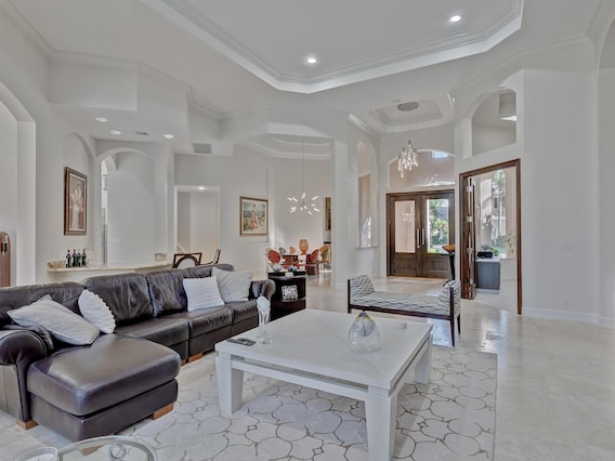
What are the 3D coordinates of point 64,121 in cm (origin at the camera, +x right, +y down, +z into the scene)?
(-377, -169, 569)

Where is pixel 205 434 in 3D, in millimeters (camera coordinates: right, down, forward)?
(-646, 1293, 2291)

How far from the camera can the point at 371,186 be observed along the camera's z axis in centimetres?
953

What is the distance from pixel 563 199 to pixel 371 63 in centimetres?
355

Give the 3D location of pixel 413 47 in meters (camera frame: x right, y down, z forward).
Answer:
(1.60, -2.78, 5.37)

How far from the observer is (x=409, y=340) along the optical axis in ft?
8.75

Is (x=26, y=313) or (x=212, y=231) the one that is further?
(x=212, y=231)

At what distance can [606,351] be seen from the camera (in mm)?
3589

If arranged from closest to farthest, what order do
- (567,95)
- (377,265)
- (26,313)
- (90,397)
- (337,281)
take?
1. (90,397)
2. (26,313)
3. (567,95)
4. (337,281)
5. (377,265)

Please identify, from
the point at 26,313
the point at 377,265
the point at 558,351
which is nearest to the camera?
the point at 26,313

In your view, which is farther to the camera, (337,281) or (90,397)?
(337,281)

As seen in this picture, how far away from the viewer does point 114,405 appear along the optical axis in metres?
2.21

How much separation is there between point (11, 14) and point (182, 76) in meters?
2.15

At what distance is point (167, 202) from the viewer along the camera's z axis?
8.08m

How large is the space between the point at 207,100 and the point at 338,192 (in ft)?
10.5

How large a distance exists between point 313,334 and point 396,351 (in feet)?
2.31

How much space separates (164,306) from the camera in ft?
12.3

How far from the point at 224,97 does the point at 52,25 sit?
281 centimetres

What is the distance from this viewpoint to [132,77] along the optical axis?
5.45m

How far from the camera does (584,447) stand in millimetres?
2061

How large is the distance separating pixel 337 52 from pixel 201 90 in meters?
2.53

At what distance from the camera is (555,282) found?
16.1 feet
